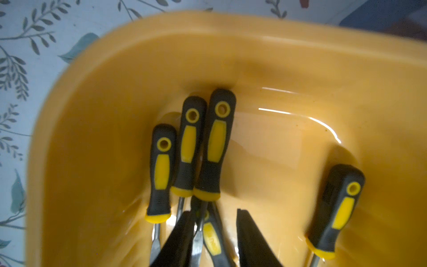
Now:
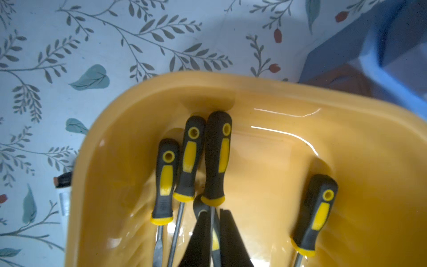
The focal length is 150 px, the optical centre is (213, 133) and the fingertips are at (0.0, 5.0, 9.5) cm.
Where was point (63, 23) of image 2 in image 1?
out of view
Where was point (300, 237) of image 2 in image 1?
[317, 237]
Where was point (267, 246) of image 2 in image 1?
[277, 246]
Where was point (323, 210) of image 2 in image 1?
[347, 206]
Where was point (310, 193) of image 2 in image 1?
[330, 187]
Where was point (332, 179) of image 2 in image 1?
[358, 169]
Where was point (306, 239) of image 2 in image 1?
[324, 239]
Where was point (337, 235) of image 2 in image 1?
[364, 235]
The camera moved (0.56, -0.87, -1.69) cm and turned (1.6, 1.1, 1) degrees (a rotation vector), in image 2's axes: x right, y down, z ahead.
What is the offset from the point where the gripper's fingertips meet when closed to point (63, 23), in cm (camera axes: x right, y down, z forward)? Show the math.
Match in image 1: out of view, so can't triangulate
Estimated depth ~ 11.7 cm
Right of the camera ~ -11.7 cm
Down from the camera ~ -8.1 cm
From the fingertips = (right, down, depth) - fingertips = (-11.7, -8.1, 11.7) - (0.0, 5.0, 9.5) = (-11.7, -13.1, 2.2) cm
Would closing now pinch that exact spot? no
